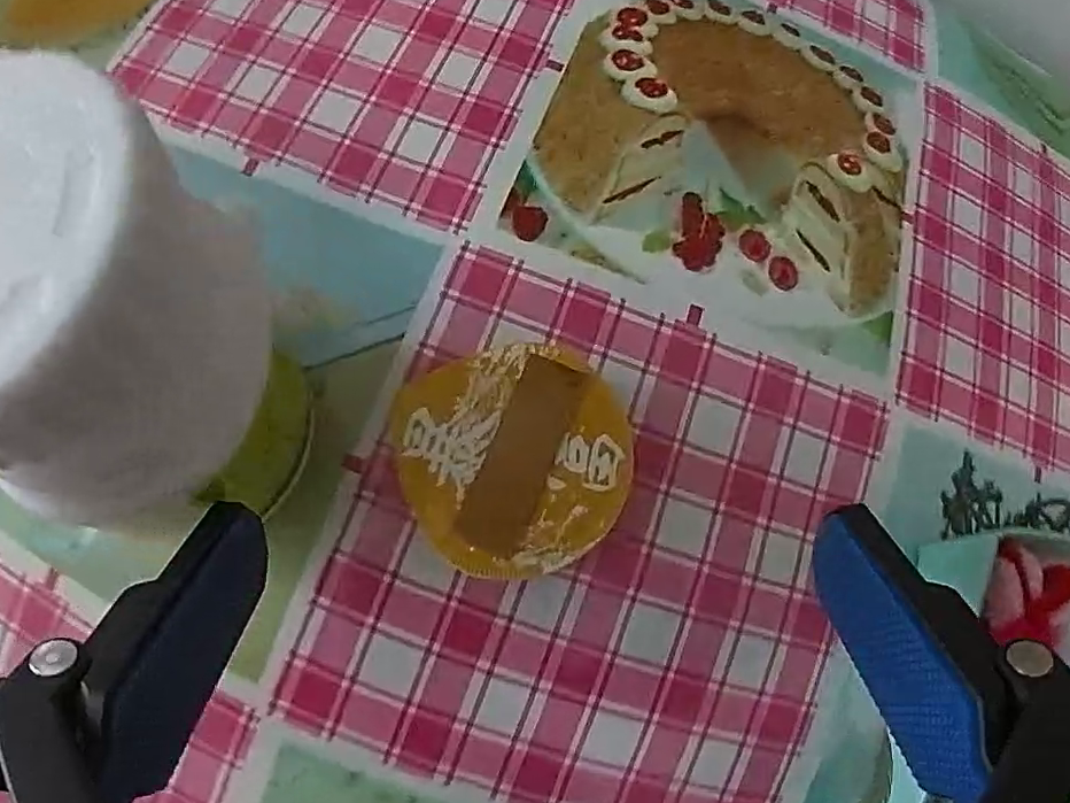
**What would you say the width of the round gold packet is? Measure in millimeters. Digits only.**
49

**I want to know how far the round gold packet is from the camera. Measure in millimeters. Digits only.**
143

